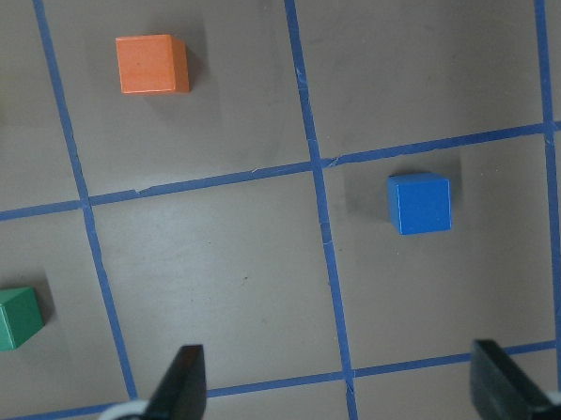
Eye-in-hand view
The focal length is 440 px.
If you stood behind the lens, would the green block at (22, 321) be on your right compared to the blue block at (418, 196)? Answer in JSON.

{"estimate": "no"}

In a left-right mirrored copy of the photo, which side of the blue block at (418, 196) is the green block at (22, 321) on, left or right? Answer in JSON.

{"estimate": "right"}

